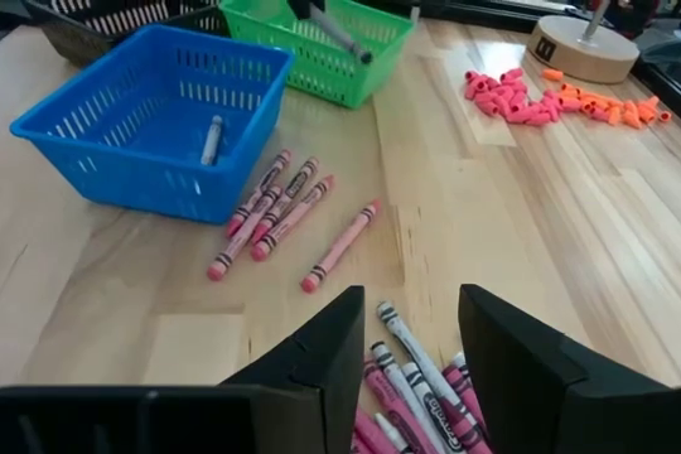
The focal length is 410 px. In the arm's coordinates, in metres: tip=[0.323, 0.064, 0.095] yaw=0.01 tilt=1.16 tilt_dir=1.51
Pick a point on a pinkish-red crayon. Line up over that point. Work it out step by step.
Pinkish-red crayon: pixel (401, 418)
Where the gripper would land: (366, 432)
Gap right in the picture ≈ 0.016 m
Gap up in the picture ≈ 0.008 m
Picture right, in the arm's axes = (cos(yaw), sin(yaw)) = (cos(0.01), sin(0.01)) = (1.000, 0.010)
Picture up, in the arm's axes = (-sin(yaw), cos(yaw)) = (-0.010, 1.000)
Move = gap right × picture right + gap up × picture up = 0.016 × (1.000, 0.010) + 0.008 × (-0.010, 1.000) = (0.016, 0.008) m
Goal = tip + move = (0.323, 0.064) + (0.016, 0.008) = (0.339, 0.072) m
Length of the move = √(0.016² + 0.008²) = 0.018 m
Lined up to begin with (within 0.02 m)? 0.018 < 0.02, so yes
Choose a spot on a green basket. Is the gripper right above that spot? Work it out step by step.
Green basket: pixel (328, 75)
Where the gripper would land: (366, 432)
Gap right in the picture ≈ -0.044 m
Gap up in the picture ≈ 0.285 m
Picture right, in the arm's axes = (cos(yaw), sin(yaw)) = (cos(0.01), sin(0.01)) = (1.000, 0.010)
Picture up, in the arm's axes = (-sin(yaw), cos(yaw)) = (-0.010, 1.000)
Move = gap right × picture right + gap up × picture up = -0.044 × (1.000, 0.010) + 0.285 × (-0.010, 1.000) = (-0.047, 0.285) m
Goal = tip + move = (0.323, 0.064) + (-0.047, 0.285) = (0.276, 0.349) m
Length of the move = √((-0.047)² + 0.285²) = 0.289 m
Lined up (within 0.02 m)? 0.289 ≥ 0.02, so no
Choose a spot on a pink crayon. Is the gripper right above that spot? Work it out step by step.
Pink crayon: pixel (307, 172)
Where the gripper would land: (366, 432)
Gap right in the picture ≈ -0.048 m
Gap up in the picture ≈ 0.177 m
Picture right, in the arm's axes = (cos(yaw), sin(yaw)) = (cos(0.01), sin(0.01)) = (1.000, 0.010)
Picture up, in the arm's axes = (-sin(yaw), cos(yaw)) = (-0.010, 1.000)
Move = gap right × picture right + gap up × picture up = -0.048 × (1.000, 0.010) + 0.177 × (-0.010, 1.000) = (-0.050, 0.177) m
Goal = tip + move = (0.323, 0.064) + (-0.050, 0.177) = (0.273, 0.241) m
Length of the move = √((-0.050)² + 0.177²) = 0.184 m
Lined up (within 0.02 m)? 0.184 ≥ 0.02, so no
